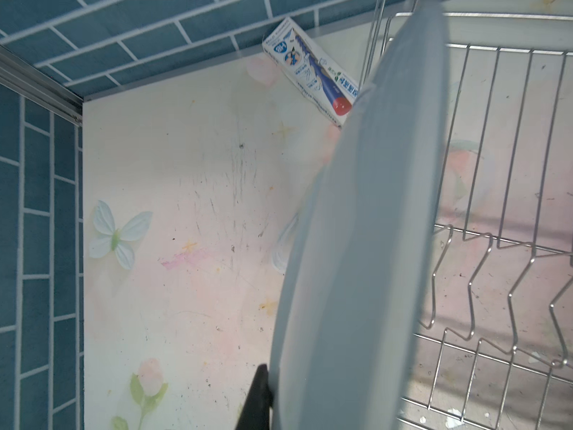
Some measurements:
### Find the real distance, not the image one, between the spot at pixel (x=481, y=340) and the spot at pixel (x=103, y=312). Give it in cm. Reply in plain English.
The distance of the spot at pixel (x=481, y=340) from the spot at pixel (x=103, y=312) is about 48.9 cm.

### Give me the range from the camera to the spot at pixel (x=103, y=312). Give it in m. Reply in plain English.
In camera coordinates, the spot at pixel (x=103, y=312) has a depth of 0.339 m.

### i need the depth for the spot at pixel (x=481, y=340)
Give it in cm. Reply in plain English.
The range from the camera to the spot at pixel (x=481, y=340) is 25.6 cm.

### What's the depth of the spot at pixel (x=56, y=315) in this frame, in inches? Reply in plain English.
The camera sees the spot at pixel (x=56, y=315) at a depth of 14.0 in.

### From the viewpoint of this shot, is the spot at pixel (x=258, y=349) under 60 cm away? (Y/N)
Y

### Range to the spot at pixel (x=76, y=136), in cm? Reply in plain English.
Seen from the camera, the spot at pixel (x=76, y=136) lies at a depth of 44.6 cm.

